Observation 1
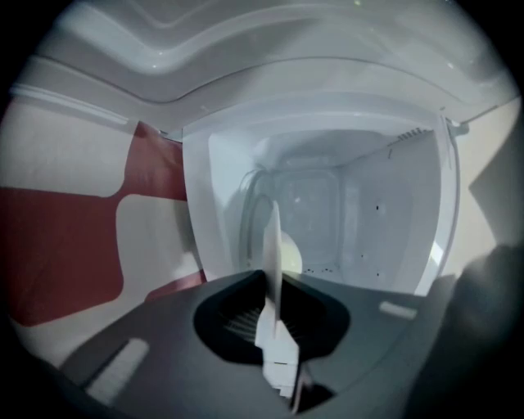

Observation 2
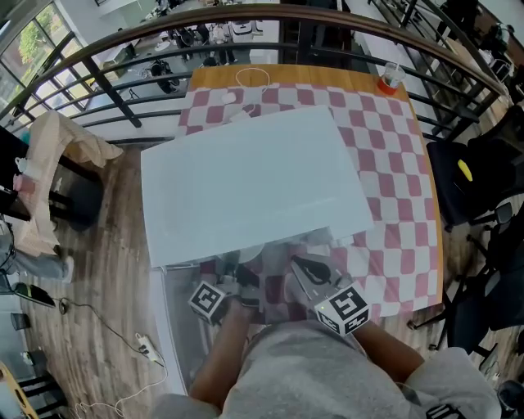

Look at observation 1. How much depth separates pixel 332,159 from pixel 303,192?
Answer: approx. 73 mm
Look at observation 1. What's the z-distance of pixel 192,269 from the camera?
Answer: approx. 110 mm
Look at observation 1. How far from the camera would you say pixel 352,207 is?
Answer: approx. 250 mm
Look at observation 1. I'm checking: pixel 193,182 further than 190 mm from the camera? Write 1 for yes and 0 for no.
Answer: 0
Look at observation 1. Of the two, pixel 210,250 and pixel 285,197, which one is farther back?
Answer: pixel 285,197
